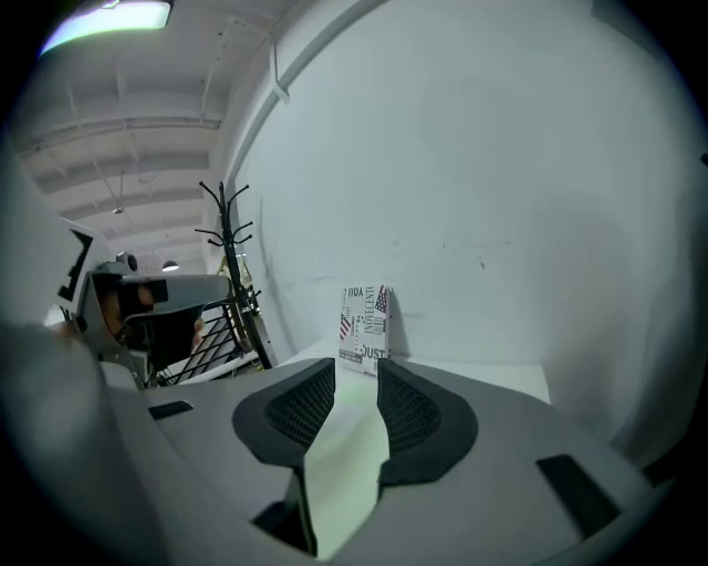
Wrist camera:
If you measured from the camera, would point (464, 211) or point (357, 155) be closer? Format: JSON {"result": "point (464, 211)"}
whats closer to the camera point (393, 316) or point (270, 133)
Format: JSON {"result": "point (393, 316)"}
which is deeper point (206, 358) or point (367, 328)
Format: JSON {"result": "point (206, 358)"}
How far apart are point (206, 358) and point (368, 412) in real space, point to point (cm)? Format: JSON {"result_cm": 288.1}
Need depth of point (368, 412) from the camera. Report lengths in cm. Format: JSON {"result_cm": 31.0}
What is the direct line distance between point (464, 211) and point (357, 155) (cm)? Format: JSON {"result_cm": 35.1}
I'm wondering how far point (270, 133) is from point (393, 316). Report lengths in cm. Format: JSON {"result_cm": 117.5}
